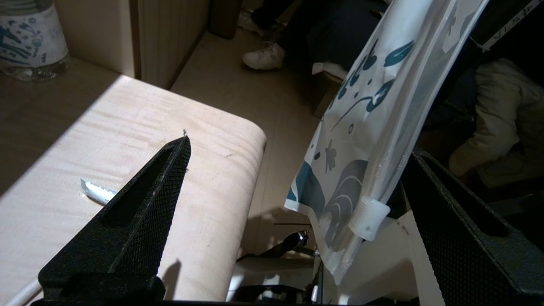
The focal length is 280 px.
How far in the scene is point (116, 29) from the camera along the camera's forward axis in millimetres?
309

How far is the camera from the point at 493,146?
44.44 inches

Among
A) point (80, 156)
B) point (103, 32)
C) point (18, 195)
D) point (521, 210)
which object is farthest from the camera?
point (103, 32)

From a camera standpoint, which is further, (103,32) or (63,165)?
(103,32)

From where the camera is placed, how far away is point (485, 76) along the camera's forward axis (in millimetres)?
1222

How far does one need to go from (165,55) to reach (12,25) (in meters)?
0.987

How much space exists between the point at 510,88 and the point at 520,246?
1.456m

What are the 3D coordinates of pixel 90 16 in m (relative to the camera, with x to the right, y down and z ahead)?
(-0.203, -0.156, 0.300)

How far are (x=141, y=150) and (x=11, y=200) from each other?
0.111 metres

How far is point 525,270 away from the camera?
6.9cm

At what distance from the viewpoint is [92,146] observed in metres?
0.280

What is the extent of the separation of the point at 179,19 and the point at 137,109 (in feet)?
3.438

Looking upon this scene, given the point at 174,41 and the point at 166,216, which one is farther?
the point at 174,41

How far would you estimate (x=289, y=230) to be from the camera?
1.104m

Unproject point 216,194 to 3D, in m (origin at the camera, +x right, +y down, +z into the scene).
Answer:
(-0.061, 0.039, 0.293)

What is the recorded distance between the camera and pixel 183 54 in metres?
1.443

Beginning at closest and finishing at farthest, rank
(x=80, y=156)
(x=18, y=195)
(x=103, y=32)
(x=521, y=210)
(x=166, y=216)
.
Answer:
(x=166, y=216)
(x=521, y=210)
(x=18, y=195)
(x=80, y=156)
(x=103, y=32)

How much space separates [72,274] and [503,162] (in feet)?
5.233

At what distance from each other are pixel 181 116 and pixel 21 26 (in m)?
0.166

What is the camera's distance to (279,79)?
1704 mm

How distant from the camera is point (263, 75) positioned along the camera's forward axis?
1.676 metres

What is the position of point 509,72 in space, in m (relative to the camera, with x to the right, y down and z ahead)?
(0.999, -0.364, 1.173)

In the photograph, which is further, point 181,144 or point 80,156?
point 80,156
